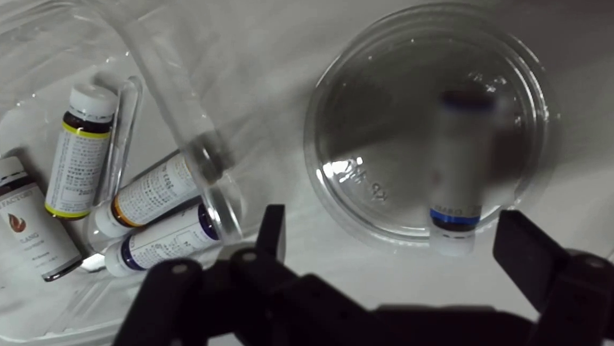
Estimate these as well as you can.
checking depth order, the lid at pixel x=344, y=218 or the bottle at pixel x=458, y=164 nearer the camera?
the bottle
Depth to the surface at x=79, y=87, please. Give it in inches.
8.4 inches
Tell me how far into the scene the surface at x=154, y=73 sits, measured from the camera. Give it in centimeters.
22.1 centimeters
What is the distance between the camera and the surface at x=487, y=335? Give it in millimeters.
86 millimeters
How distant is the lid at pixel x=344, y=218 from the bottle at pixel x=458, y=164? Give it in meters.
0.073 meters
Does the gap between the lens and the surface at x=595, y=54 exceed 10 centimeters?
yes
